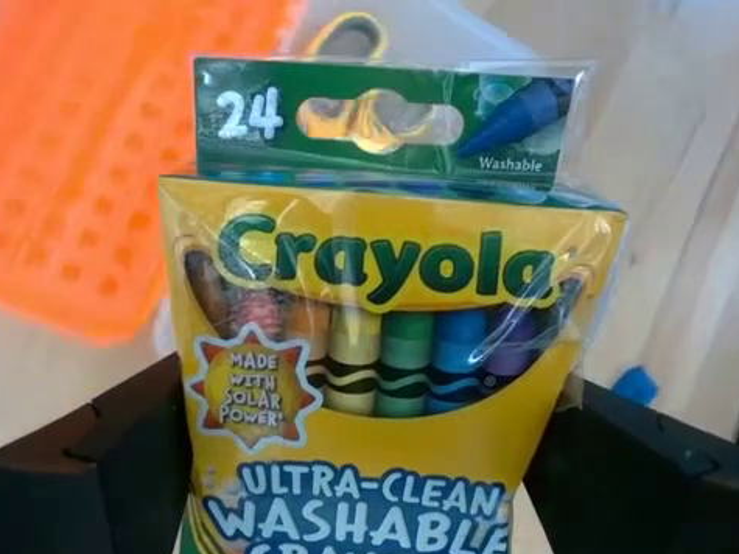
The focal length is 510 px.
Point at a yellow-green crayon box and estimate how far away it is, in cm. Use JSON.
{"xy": [386, 294], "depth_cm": 7.1}
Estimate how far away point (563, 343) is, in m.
0.074
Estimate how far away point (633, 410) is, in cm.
7.4
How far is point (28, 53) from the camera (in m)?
0.220
